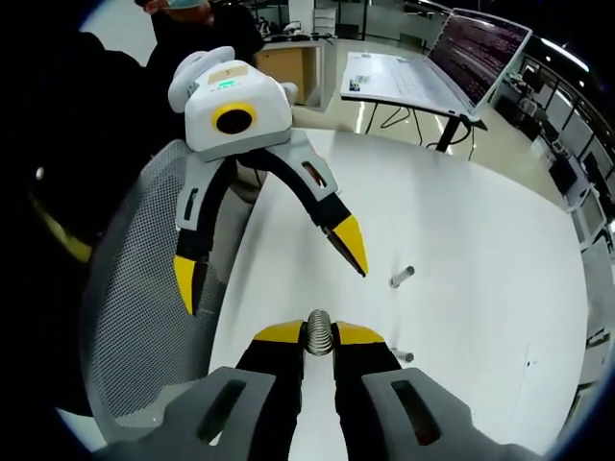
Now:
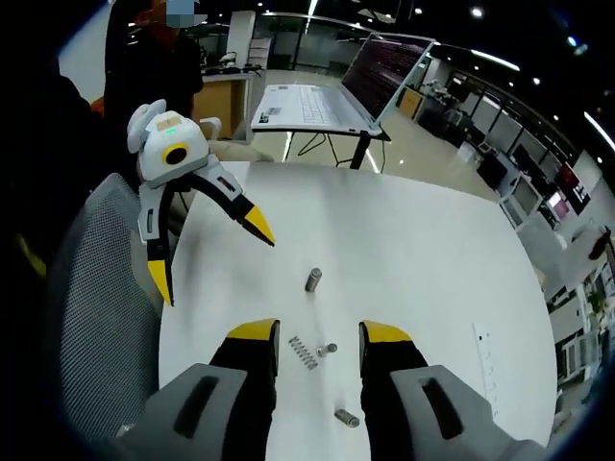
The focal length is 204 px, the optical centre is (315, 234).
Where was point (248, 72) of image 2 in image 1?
[318, 40]
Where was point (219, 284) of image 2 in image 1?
[297, 268]
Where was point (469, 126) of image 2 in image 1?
[543, 120]
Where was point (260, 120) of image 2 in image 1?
[351, 88]
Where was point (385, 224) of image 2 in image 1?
[474, 221]
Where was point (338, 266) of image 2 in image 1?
[426, 263]
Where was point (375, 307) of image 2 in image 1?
[452, 314]
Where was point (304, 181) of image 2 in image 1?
[394, 159]
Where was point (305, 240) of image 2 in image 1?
[395, 228]
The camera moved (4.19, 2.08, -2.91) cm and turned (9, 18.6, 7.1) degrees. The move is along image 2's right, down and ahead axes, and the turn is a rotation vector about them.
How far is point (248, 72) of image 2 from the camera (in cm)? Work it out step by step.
Match in image 1: (318, 40)
Lens distortion: too large to triangulate
Depth ≈ 138.8 cm
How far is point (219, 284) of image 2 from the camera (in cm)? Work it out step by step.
Match in image 1: (297, 268)
Lens distortion: too large to triangulate
Depth ≈ 27.8 cm
